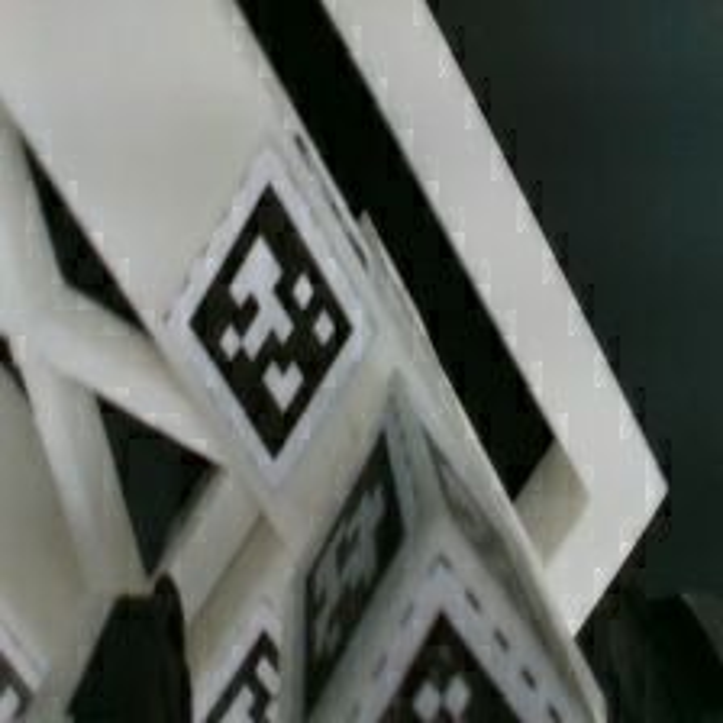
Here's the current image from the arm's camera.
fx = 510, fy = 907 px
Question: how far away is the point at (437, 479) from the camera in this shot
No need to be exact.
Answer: The point at (437, 479) appears at a camera distance of 6 centimeters.

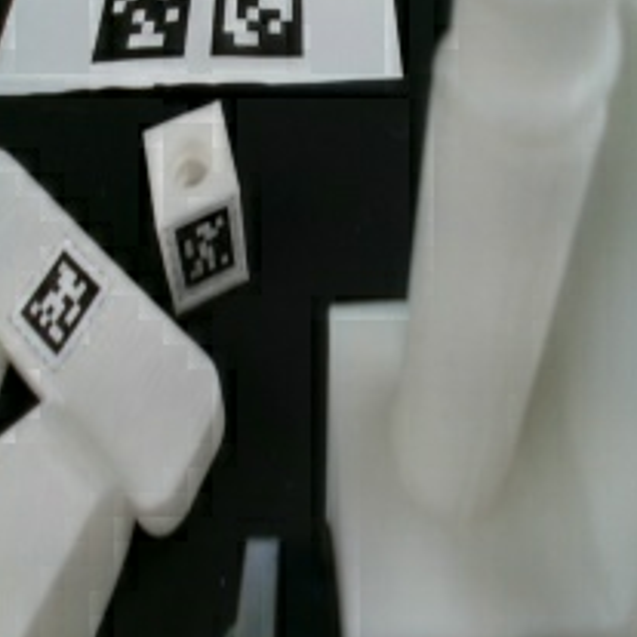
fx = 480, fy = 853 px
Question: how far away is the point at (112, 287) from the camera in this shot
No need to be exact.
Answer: The point at (112, 287) appears at a camera distance of 17 centimeters.

